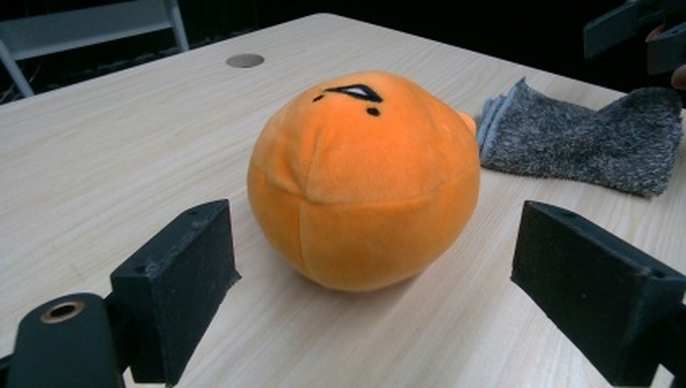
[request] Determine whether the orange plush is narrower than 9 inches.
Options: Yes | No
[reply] Yes
